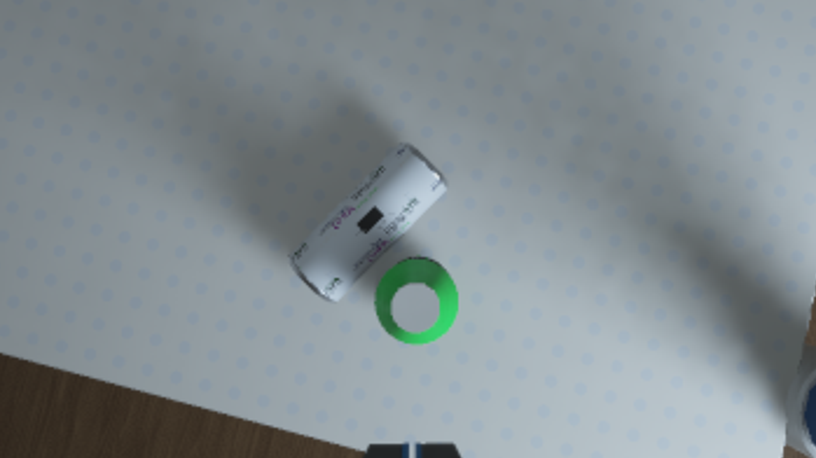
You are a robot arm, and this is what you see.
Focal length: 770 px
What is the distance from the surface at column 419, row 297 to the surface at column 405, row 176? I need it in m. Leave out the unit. 0.14
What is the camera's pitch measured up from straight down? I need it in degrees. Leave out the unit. 2
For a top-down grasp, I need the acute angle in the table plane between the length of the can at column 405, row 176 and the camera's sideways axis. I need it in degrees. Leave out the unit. 45
